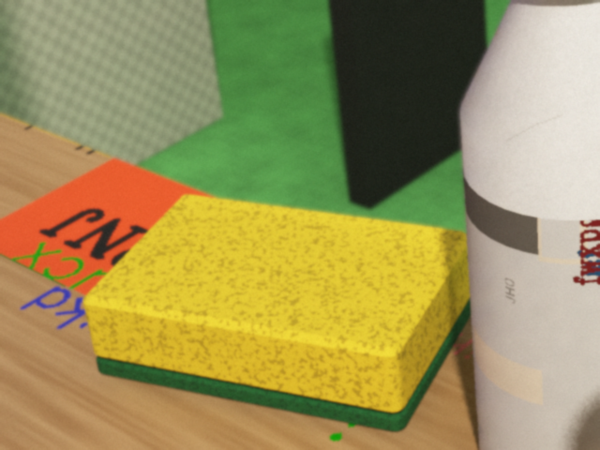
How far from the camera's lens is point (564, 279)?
1.091ft

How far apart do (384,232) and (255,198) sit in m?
1.36

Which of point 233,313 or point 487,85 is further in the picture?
point 233,313

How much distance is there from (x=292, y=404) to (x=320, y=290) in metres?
0.03

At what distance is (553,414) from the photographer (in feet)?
1.16

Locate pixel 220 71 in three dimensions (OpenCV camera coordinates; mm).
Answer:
(-118, -229, 2145)

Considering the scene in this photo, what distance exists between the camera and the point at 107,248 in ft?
1.69

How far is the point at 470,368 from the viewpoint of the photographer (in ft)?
1.41

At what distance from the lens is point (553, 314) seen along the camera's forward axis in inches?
13.34

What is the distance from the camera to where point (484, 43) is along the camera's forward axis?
5.949 ft

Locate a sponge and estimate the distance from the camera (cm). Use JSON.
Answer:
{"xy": [285, 309], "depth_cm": 41.6}

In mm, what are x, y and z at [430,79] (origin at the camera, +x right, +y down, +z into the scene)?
(160, -178, 1752)

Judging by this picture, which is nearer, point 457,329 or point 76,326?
point 457,329

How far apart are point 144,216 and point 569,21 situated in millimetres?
251

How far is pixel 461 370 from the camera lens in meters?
0.43

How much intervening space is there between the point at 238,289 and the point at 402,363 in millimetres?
58

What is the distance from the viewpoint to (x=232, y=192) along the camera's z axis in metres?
1.82
